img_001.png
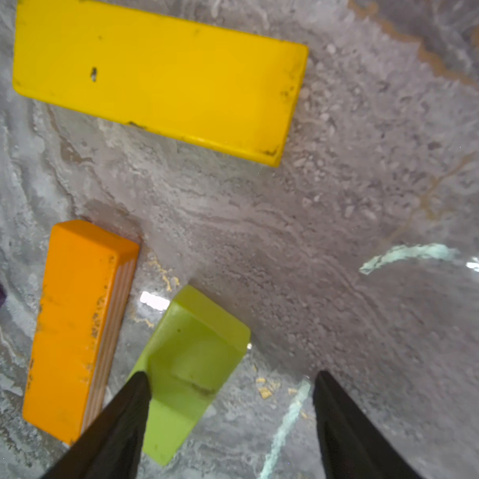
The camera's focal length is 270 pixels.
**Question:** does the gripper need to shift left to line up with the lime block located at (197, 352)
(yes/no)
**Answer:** yes

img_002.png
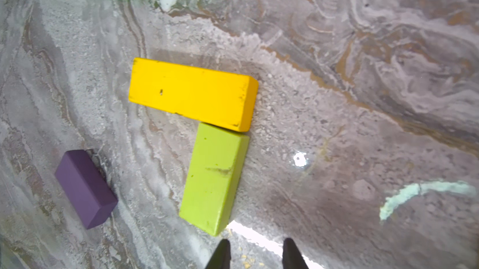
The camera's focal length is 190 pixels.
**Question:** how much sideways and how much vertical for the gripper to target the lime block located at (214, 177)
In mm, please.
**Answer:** left: 25mm and up: 17mm

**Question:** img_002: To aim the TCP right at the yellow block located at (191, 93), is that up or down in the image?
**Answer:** up

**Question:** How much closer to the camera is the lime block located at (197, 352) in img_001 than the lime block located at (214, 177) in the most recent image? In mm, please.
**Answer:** 24mm

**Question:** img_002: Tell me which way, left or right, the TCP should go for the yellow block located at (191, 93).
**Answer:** left

